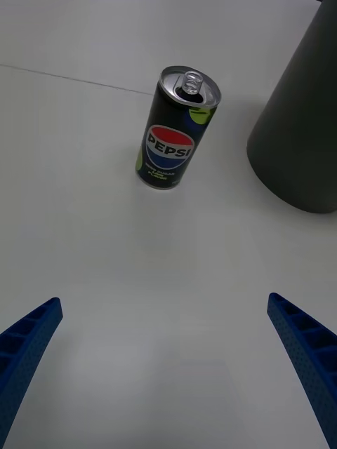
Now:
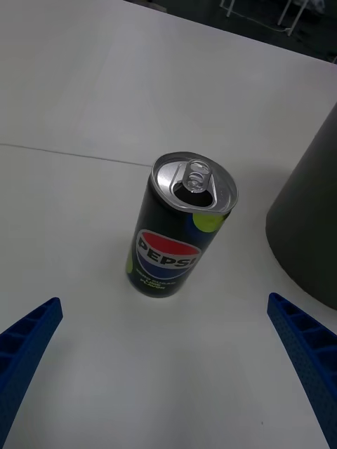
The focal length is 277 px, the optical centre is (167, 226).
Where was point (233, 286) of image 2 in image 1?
[218, 185]
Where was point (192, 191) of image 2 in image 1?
[188, 93]
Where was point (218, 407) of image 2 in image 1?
[205, 257]
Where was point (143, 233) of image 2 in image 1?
[152, 129]
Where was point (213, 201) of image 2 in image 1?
[204, 100]
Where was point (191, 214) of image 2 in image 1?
[188, 107]
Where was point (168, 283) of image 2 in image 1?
[169, 174]
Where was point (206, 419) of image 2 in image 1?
[197, 262]
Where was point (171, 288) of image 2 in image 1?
[171, 180]
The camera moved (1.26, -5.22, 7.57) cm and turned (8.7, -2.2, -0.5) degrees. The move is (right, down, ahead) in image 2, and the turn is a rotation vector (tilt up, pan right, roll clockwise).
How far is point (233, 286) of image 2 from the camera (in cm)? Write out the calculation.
Same point in image 1: (218, 185)
Lens distortion: small
Corrected for the turn = (218, 185) rotated by (-8.7, 2.2, 0.5) degrees = (229, 228)
Disparity in y = 228 - 286 = -58 px
Pixels from centre = 228 - 226 = 2 px
Depth = (focal length × move down - pixels from centre × move ahead) / disparity = (277 × (-5.22) - 2 × 7.57) / (-58) = (-1445.94 - 15.14) / (-58) = -1461.08 / (-58) = 25.2 cm
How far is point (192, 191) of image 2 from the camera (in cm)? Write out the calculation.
Same point in image 1: (188, 93)
Lens distortion: small
Corrected for the turn = (188, 93) rotated by (-8.7, 2.2, 0.5) degrees = (198, 141)
Disparity in y = 141 - 191 = -50 px
Pixels from centre = 141 - 226 = -85 px
Depth = (focal length × move down - pixels from centre × move ahead) / disparity = (277 × (-5.22) - (-85) × 7.57) / (-50) = (-1445.94 - (-643.45)) / (-50) = -802.49 / (-50) = 16.0 cm
